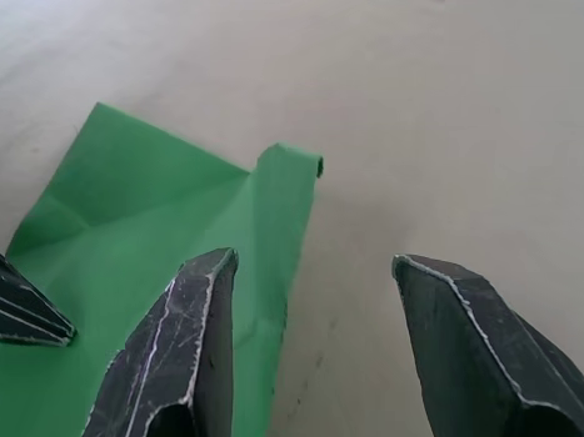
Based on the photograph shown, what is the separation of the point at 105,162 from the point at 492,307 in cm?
16.4

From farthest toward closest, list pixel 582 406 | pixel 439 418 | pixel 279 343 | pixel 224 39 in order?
pixel 224 39
pixel 279 343
pixel 439 418
pixel 582 406

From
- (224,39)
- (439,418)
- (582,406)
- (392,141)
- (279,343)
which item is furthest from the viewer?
(224,39)

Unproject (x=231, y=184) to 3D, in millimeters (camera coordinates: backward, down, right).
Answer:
(-178, -12, -22)

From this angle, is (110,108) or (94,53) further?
(94,53)

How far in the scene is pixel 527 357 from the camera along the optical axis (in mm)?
65

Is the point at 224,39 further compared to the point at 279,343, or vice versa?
the point at 224,39

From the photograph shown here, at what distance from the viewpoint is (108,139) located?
7.85 inches

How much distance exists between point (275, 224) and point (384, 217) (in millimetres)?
34

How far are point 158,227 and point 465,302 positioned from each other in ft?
0.39

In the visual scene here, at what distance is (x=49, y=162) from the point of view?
0.22m

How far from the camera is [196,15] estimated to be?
25.3 centimetres

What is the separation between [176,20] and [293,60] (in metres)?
0.09

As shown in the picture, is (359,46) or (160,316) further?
(359,46)

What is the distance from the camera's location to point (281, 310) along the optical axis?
13.8cm

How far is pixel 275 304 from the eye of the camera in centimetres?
13.9

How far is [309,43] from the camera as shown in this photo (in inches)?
8.37

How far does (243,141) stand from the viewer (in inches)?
7.50

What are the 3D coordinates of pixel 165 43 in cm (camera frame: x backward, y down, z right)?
(-24.6, -8.9, -6.4)

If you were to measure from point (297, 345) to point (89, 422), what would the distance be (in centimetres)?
8.1

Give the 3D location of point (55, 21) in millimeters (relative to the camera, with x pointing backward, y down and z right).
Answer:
(-296, -122, -146)

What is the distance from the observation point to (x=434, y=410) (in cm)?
8.3

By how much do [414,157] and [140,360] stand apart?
0.12 meters
